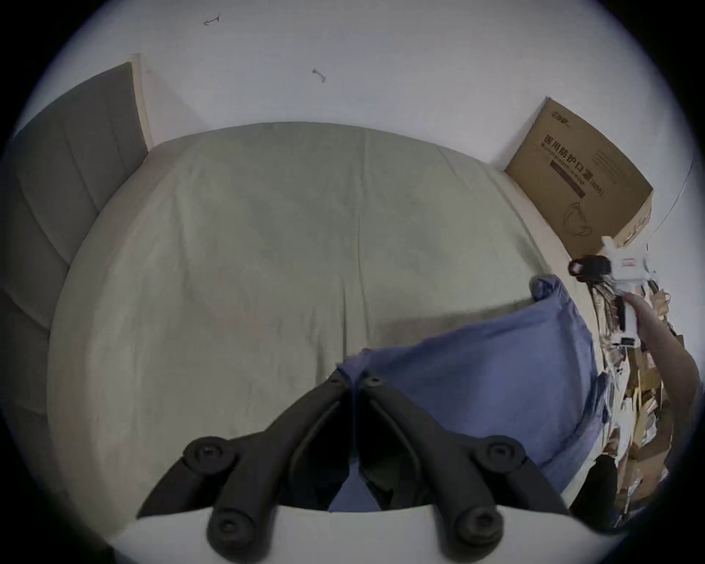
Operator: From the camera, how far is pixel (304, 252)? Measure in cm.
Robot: About 25.3 centimetres.
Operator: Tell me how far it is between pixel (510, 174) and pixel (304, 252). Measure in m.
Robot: Somewhere around 1.082 metres.
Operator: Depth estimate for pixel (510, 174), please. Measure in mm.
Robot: 739 millimetres, roughly.
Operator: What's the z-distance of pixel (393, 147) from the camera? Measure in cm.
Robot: Somewhere near 50.2 centimetres.
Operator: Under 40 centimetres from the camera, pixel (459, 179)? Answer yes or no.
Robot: No
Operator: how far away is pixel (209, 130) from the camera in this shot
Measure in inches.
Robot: About 17.5 inches from the camera.
